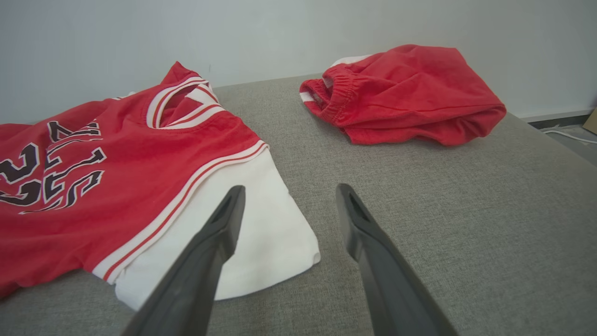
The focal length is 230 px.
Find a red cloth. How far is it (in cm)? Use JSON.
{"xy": [401, 96], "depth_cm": 20.4}
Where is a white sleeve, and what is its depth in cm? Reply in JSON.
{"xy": [276, 253], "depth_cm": 15.1}
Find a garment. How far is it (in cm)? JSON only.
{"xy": [106, 167], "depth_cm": 20.7}
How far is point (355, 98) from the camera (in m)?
0.201
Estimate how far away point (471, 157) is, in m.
0.204
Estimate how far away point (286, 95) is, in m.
0.326
